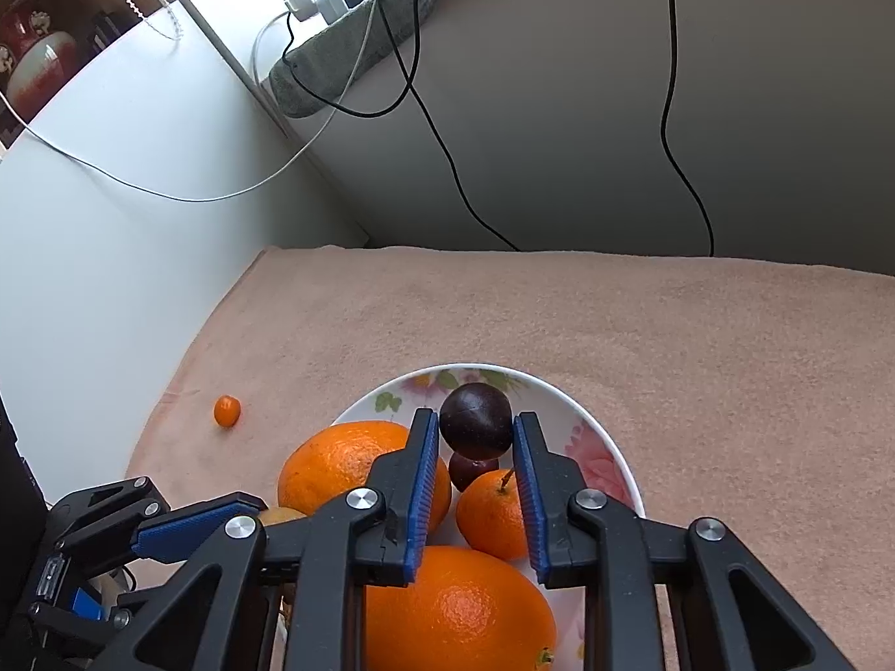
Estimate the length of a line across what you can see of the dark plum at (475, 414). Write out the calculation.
True span ≈ 2.4 cm
Endpoints: (475, 383), (475, 459)
Apparent span = 459 − 383 = 76 px
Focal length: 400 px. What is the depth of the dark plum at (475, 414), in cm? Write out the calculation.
Depth = focal length × true span ÷ apparent span = 400 × 2.4 ÷ 76 = 12.6 cm
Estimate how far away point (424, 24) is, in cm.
26.9
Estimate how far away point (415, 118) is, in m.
0.365
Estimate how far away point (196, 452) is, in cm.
30.6
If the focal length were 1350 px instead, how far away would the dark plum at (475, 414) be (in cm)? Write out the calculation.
Depth = focal length × true span ÷ apparent span = 1350 × 2.4 ÷ 76 = 42.6 cm
